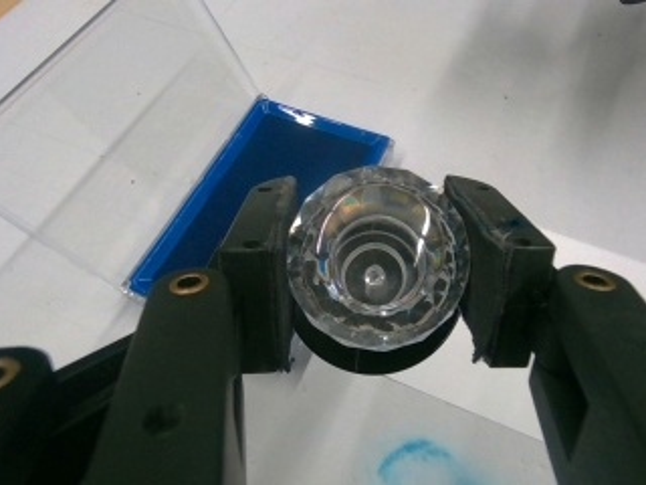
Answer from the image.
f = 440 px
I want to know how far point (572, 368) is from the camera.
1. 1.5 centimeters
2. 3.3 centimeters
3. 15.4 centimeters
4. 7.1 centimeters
4
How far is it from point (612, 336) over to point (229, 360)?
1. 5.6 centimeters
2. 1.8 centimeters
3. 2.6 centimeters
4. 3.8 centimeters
1
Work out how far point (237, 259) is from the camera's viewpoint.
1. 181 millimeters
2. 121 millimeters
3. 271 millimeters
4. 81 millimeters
4
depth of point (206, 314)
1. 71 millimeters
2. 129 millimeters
1
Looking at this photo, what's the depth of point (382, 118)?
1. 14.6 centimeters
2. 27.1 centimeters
2
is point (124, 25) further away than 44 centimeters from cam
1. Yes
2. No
2
